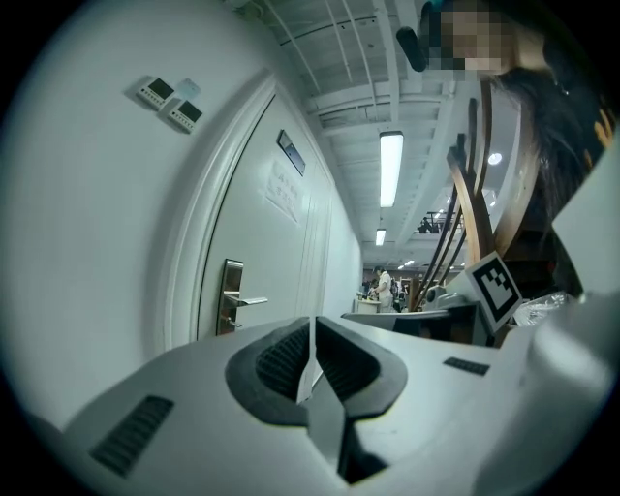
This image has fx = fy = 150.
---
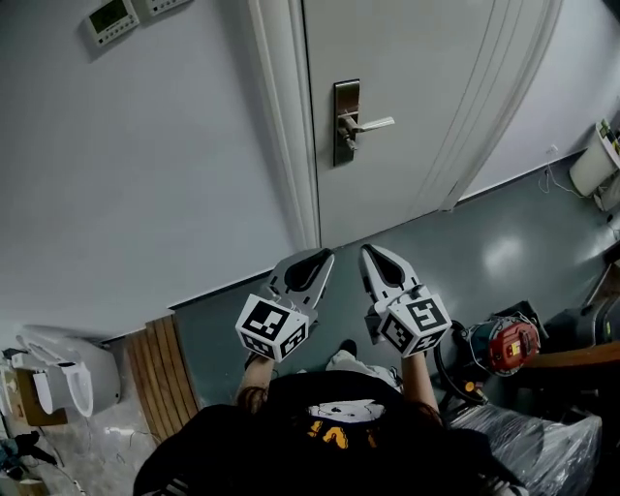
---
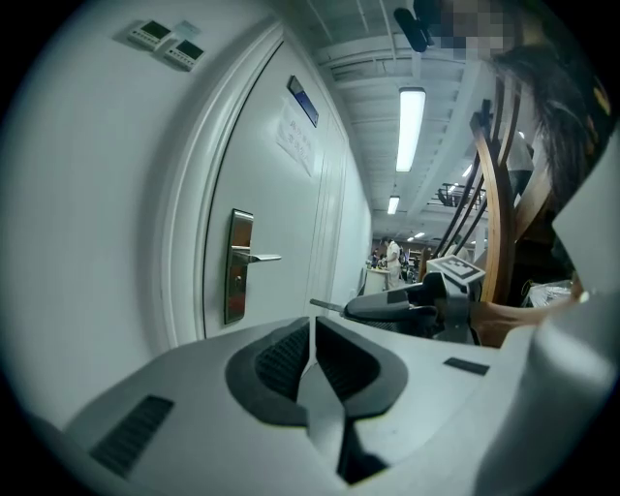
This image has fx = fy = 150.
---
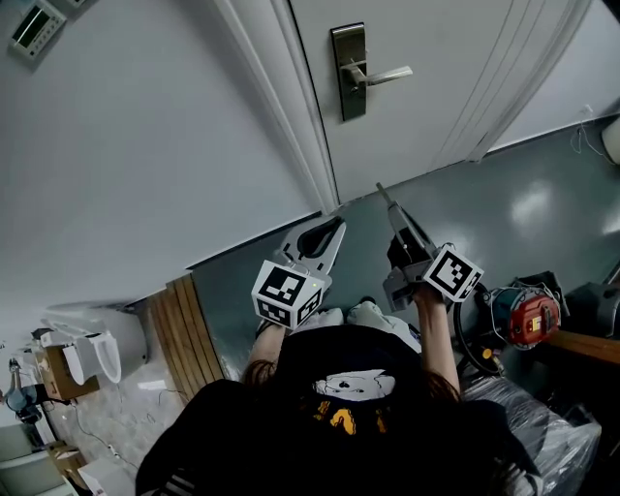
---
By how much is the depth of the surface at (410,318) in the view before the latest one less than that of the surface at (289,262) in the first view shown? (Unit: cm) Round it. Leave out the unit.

62

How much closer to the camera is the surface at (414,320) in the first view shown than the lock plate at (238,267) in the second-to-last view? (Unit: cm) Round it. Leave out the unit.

28

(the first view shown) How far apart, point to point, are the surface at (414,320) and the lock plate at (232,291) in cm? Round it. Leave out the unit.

48

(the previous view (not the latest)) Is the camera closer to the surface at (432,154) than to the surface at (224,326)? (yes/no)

No

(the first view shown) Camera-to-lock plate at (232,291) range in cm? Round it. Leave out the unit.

43

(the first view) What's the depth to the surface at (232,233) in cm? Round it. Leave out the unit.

44

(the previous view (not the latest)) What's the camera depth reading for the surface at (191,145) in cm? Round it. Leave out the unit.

21

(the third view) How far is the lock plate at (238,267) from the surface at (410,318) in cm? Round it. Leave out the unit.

41

